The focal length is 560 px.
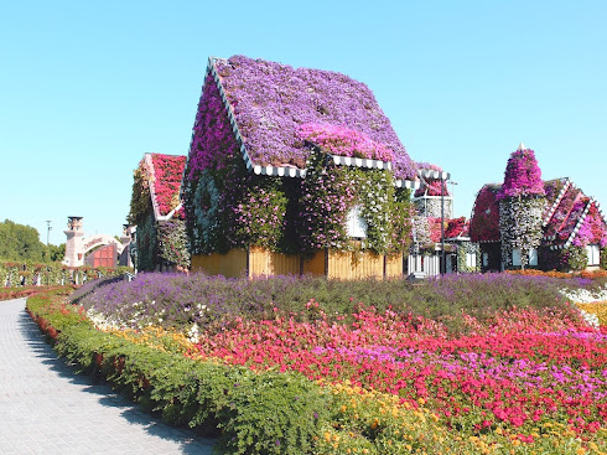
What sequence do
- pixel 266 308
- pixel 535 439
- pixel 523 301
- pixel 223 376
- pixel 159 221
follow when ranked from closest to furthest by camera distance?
pixel 535 439, pixel 223 376, pixel 266 308, pixel 523 301, pixel 159 221

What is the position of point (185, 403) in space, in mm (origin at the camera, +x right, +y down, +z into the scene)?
(-1475, 2193, 6967)

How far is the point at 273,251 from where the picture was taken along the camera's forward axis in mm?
17505

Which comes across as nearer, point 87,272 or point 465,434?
point 465,434

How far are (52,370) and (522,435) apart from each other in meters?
9.22

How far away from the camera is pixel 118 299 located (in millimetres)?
15530

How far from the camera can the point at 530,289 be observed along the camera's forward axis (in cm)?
1655

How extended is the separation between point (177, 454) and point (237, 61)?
1692 cm

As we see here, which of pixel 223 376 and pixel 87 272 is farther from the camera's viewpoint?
pixel 87 272

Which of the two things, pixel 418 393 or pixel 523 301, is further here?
pixel 523 301

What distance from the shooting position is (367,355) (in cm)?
994

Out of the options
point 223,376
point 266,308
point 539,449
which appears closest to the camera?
point 539,449

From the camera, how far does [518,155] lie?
36.3m

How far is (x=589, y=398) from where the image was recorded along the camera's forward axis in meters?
7.44

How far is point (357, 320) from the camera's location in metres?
12.9

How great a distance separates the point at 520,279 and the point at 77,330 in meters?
13.3

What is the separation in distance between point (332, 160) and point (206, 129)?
691 cm

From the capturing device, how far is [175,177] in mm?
31416

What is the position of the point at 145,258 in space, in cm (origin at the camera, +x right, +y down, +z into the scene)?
(-905, 178, 3231)

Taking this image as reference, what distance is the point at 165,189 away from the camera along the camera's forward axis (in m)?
30.5

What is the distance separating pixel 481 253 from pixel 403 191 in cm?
2463

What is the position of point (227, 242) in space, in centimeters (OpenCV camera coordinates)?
(-245, 48, 1813)

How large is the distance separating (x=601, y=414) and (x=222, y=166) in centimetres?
1443
